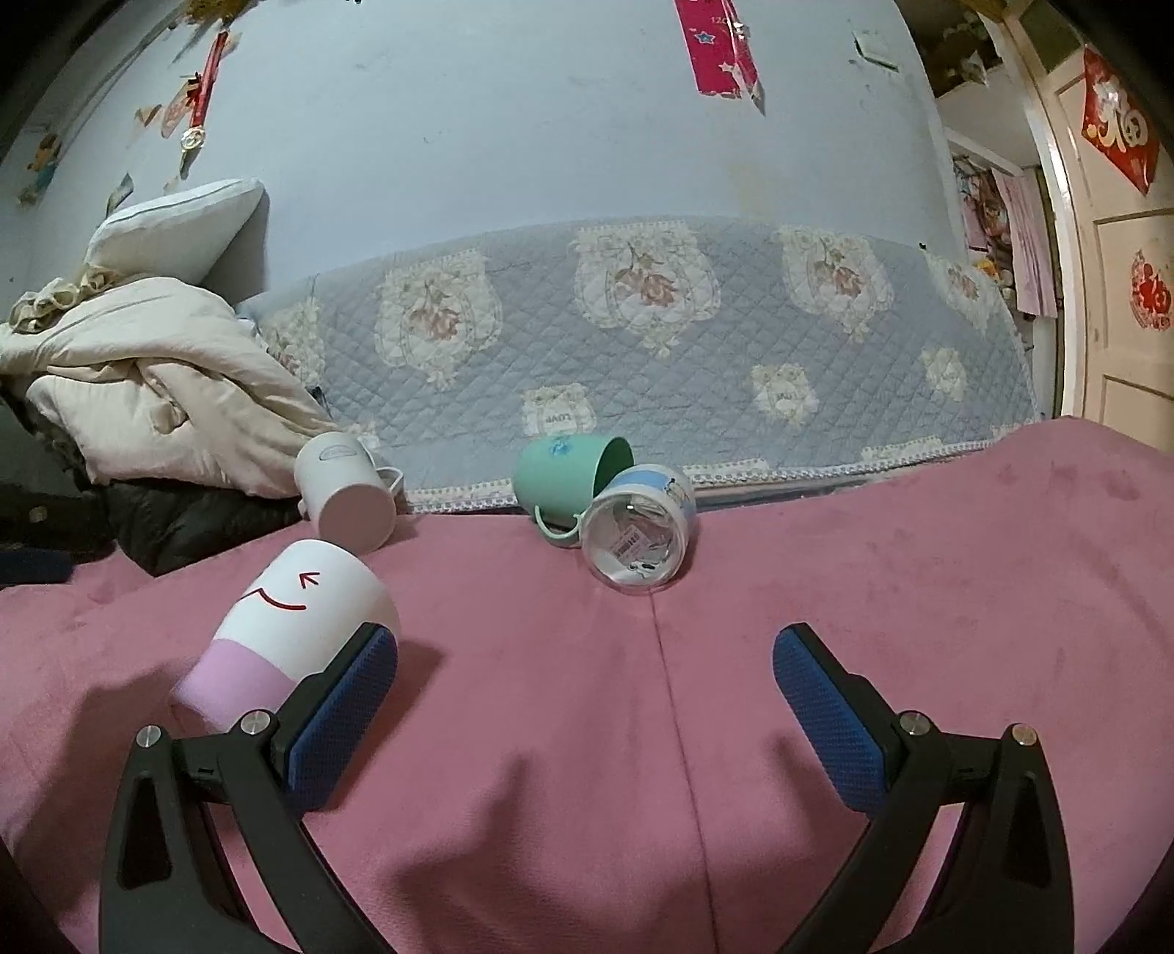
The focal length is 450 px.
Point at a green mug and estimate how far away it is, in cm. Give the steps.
Pixel: (560, 475)
Opposite edges: (534, 519), (594, 434)
Span in the image = √((594 − 534)² + (519 − 434)²) = 104 px
True span ≈ 9.2 cm
Distance = focal length × true span / span in the image = 450 × 9.2 / 104 = 39.8 cm
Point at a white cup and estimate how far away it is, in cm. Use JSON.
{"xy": [348, 498], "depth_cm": 33.2}
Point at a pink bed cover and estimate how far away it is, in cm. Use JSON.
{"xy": [580, 766], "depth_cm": 17.2}
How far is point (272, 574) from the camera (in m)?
0.165
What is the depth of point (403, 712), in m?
0.188
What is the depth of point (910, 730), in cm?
6.0
